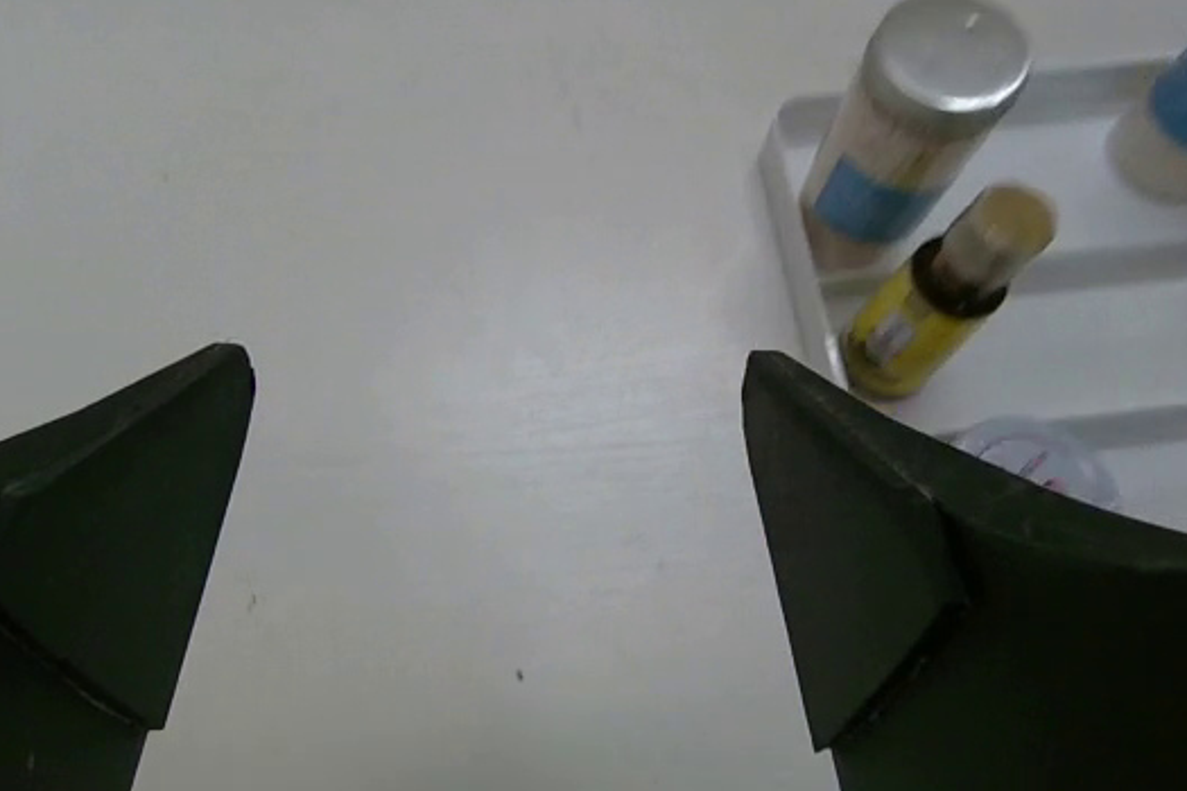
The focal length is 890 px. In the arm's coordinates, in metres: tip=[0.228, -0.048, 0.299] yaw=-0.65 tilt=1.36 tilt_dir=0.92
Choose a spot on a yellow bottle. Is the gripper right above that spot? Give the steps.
Yellow bottle: at (937, 294)
Going straight down, the gripper lands at: (516, 590)
Error right in the picture ≈ 0.163 m
Error up in the picture ≈ 0.093 m
Picture right, in the arm's axes = (cos(yaw), sin(yaw)) = (cos(-0.65), sin(-0.65)) = (0.796, -0.605)
Picture up, in the arm's axes = (-sin(yaw), cos(yaw)) = (0.605, 0.796)
Move = error right · picture right + error up · picture up = 0.163 · (0.796, -0.605) + 0.093 · (0.605, 0.796) = (0.186, -0.025) m
Goal = tip + move = (0.228, -0.048) + (0.186, -0.025) = (0.414, -0.073) m
Distance to move = √(0.186² + (-0.025)²) = 0.188 m
Lined up (within 0.02 m)? 0.188 ≥ 0.02, so no
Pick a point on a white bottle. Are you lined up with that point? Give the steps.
White bottle: at (914, 125)
Going straight down, the gripper lands at: (516, 590)
Error right in the picture ≈ 0.154 m
Error up in the picture ≈ 0.151 m
Picture right, in the arm's axes = (cos(yaw), sin(yaw)) = (cos(-0.65), sin(-0.65)) = (0.796, -0.605)
Picture up, in the arm's axes = (-sin(yaw), cos(yaw)) = (0.605, 0.796)
Move = error right · picture right + error up · picture up = 0.154 · (0.796, -0.605) + 0.151 · (0.605, 0.796) = (0.214, 0.027) m
Goal = tip + move = (0.228, -0.048) + (0.214, 0.027) = (0.442, -0.021) m
Distance to move = √(0.214² + 0.027²) = 0.216 m
Lined up (within 0.02 m)? 0.216 ≥ 0.02, so no
